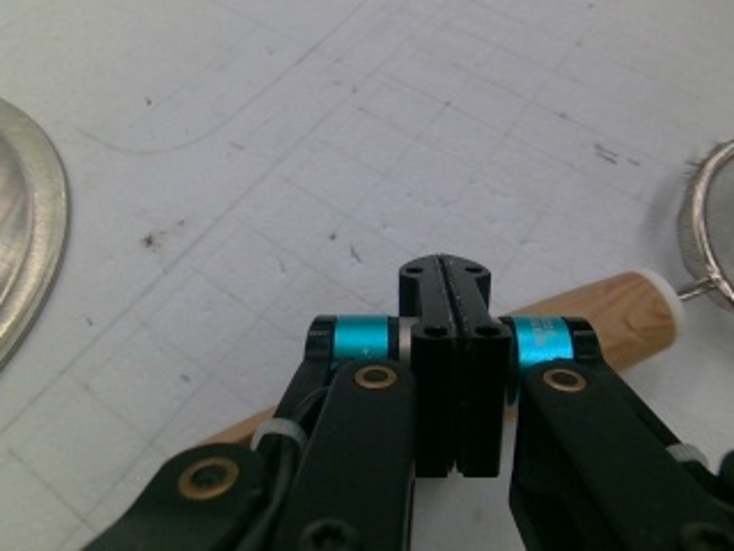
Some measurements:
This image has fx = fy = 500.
1. At what distance from the camera does the point at (202, 212) appear?
About 0.154 meters
2. Which is nearer in depth, the point at (333, 81) or the point at (44, 324)?
The point at (44, 324)
3. How far away does the point at (602, 63) sit from the point where this was shot?
About 0.187 meters
4. Let me know how far beyond the point at (372, 462) the point at (235, 200) sits along the viewing direction.
About 0.101 meters
5. what is distance of the point at (294, 219) to the camera
About 0.153 meters
6. How far does the point at (235, 200) sit from the point at (602, 63)?
About 0.147 meters
